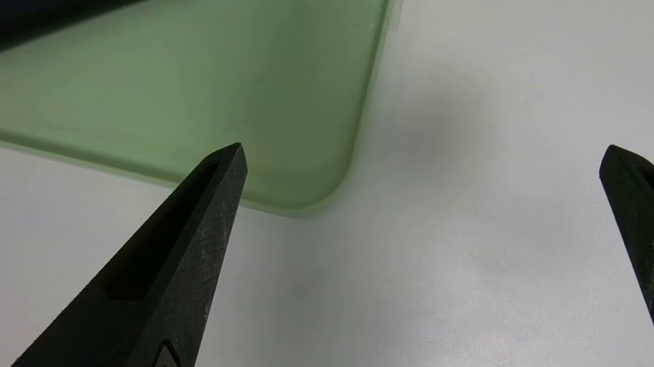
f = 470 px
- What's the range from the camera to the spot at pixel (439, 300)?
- 24.6 cm, roughly.
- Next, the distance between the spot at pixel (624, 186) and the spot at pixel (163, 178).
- Best guess: 23.5 cm.
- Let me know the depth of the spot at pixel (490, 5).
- The spot at pixel (490, 5) sits about 24.7 cm away.
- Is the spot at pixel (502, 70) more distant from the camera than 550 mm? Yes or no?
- No.
